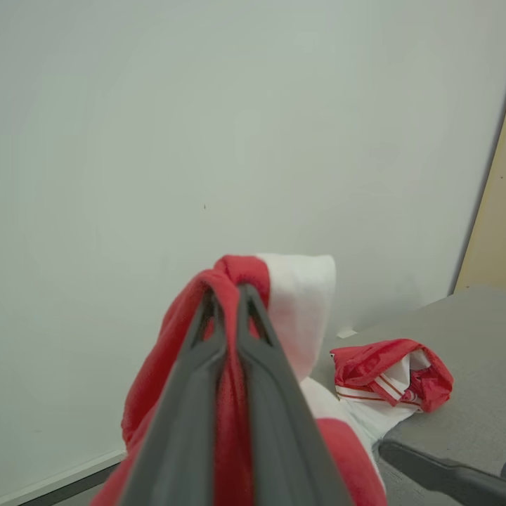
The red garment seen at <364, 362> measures 90 millimetres across.
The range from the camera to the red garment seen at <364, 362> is 530 millimetres.
